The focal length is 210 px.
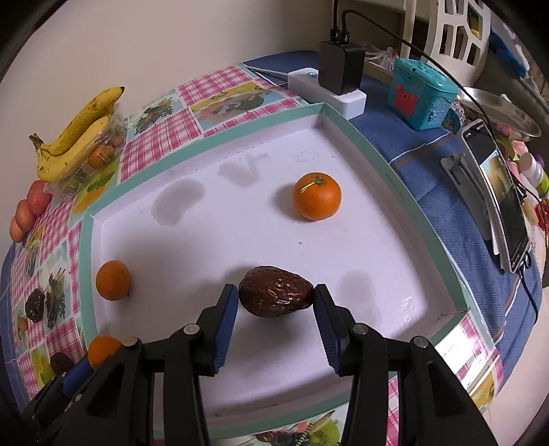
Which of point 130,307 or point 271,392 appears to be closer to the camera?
point 271,392

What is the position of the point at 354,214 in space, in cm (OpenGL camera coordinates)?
(6.5, 1.7, -16.0)

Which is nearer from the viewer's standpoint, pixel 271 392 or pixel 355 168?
pixel 271 392

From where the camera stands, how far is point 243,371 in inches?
4.86

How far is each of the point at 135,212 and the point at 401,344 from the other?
24.2 cm

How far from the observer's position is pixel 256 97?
0.244 m

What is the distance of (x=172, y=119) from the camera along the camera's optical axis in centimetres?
26.5

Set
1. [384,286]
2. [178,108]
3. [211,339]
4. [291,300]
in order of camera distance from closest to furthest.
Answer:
[211,339], [291,300], [384,286], [178,108]

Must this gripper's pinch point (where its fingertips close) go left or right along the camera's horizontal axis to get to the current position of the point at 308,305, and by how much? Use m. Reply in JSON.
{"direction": "right", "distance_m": 0.019}

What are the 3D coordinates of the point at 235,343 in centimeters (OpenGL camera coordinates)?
(-2.7, -7.5, -13.2)

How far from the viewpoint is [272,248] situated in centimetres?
15.6

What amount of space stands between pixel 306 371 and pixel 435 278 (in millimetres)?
118

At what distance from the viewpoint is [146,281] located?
15.6cm

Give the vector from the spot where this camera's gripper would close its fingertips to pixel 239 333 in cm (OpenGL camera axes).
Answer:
(-2.5, -3.2, -0.5)

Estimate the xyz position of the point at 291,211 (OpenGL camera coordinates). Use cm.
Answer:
(1.5, 1.9, -16.7)

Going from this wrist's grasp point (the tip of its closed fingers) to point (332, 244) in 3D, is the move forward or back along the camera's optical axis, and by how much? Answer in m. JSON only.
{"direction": "forward", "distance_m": 0.023}

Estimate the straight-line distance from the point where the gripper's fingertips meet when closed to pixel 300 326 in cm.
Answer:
3.1

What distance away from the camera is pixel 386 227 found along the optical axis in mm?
153

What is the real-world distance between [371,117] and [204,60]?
13.81 inches

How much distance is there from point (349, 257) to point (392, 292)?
0.043m

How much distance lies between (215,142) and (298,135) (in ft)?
0.280

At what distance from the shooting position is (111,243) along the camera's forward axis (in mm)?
176

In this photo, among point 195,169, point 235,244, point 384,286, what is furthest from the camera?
point 195,169

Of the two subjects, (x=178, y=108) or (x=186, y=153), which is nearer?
(x=186, y=153)

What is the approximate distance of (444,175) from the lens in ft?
0.560

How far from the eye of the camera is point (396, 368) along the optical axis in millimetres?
61
